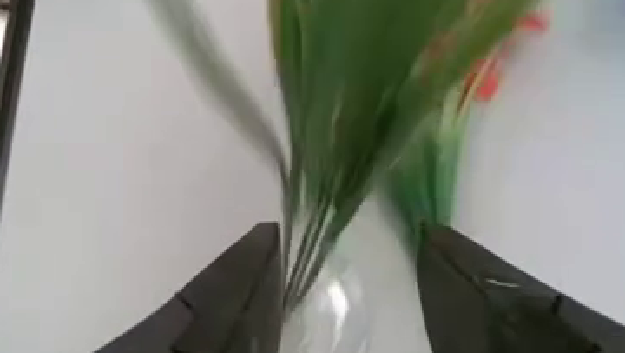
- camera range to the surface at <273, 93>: 355mm
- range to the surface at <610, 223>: 317mm
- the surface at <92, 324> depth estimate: 337mm
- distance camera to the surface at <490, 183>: 329mm
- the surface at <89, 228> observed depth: 350mm
